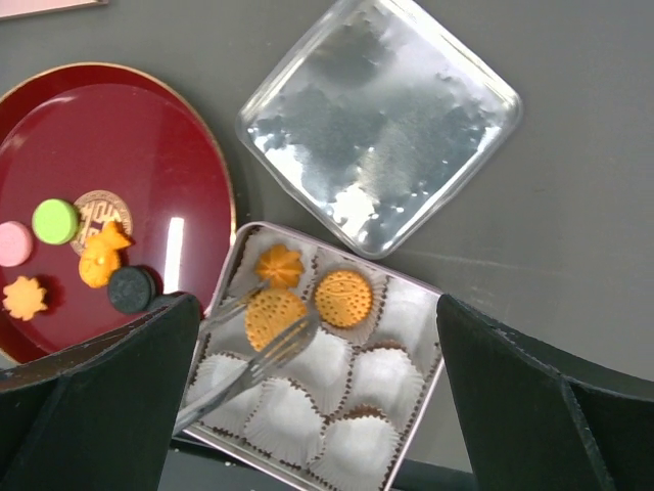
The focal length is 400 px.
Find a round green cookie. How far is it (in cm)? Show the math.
Position in the image: (55, 222)
Endpoints: (55, 198), (55, 243)
Size in pixels = 243 - 198 = 45 px
Real size ~ 4.4 cm
Distance = focal length * real size / size in pixels = 400 * 4.4 / 45 = 39.1 cm
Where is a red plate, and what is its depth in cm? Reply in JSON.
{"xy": [89, 127], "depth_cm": 39.3}
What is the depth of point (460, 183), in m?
0.338
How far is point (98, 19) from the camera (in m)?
0.393
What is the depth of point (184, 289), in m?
0.376
